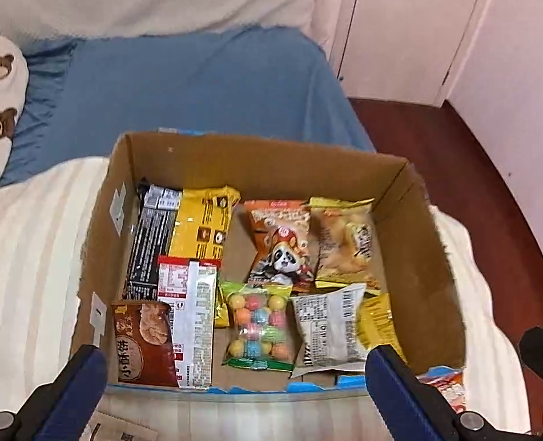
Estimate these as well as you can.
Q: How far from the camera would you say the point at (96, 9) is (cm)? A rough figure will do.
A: 120 centimetres
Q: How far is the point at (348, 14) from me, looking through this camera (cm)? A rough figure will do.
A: 155 centimetres
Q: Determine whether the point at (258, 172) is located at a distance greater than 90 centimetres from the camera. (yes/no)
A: No
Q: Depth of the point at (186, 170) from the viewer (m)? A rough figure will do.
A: 0.38 metres
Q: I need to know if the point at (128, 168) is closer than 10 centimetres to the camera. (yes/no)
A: No
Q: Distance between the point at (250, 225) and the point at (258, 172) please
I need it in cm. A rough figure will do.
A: 7 centimetres
